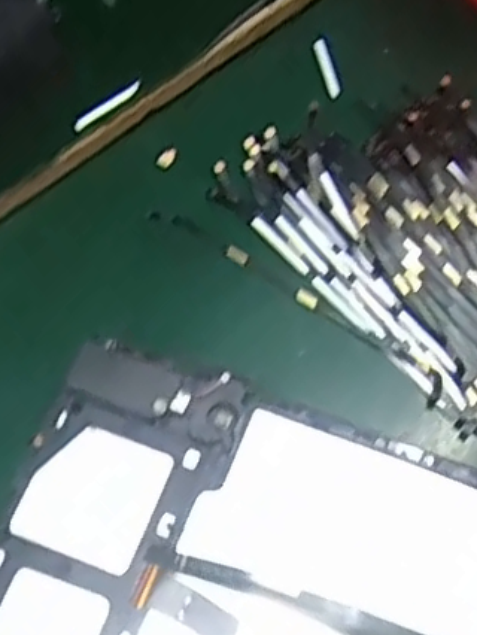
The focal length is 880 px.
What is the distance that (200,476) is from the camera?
29.7 cm

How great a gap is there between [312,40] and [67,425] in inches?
8.56

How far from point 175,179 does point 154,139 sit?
21 mm

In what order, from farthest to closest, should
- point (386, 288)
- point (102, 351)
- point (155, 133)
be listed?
point (155, 133) → point (386, 288) → point (102, 351)

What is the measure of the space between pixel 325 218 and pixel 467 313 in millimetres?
70

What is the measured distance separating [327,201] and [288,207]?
0.054ft

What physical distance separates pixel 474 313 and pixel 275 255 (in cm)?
8.4

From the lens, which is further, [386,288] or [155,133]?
[155,133]

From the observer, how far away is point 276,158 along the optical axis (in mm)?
376

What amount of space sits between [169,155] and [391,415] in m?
0.146

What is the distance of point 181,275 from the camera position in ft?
1.186

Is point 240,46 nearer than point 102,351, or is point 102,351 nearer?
point 102,351

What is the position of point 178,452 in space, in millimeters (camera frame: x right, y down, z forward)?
(-20, 46, 301)

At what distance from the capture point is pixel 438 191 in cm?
36.9

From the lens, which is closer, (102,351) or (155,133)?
(102,351)

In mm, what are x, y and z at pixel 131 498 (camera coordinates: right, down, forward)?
(-36, 62, 298)

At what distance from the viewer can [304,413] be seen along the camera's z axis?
309 millimetres

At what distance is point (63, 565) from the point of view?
0.283 meters

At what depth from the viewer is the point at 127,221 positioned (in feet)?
1.204

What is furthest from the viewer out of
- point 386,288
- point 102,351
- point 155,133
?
point 155,133

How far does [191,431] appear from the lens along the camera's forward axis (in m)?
0.302

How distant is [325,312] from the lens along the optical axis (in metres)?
0.353

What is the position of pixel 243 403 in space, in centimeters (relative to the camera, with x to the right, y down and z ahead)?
(0.2, 3.0, 30.8)
